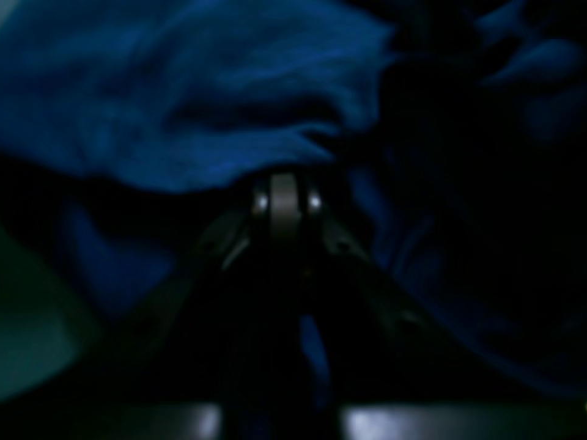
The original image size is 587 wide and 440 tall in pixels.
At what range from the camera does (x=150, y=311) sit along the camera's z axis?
65 millimetres

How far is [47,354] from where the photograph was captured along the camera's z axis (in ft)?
0.40

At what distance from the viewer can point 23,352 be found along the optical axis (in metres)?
0.12

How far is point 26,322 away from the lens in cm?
12.1

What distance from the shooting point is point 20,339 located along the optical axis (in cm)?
12.0

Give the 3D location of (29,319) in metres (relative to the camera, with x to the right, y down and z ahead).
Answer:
(-0.100, 0.038, 0.121)

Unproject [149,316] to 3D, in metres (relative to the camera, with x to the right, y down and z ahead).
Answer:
(-0.028, 0.019, 0.063)

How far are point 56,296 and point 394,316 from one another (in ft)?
0.41

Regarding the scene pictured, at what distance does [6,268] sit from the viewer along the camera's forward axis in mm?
122

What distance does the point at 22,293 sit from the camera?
0.401 feet

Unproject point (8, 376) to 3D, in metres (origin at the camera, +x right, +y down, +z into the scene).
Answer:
(-0.106, 0.058, 0.118)

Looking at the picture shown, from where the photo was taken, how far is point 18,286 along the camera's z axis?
0.12 metres

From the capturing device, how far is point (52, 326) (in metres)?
0.12
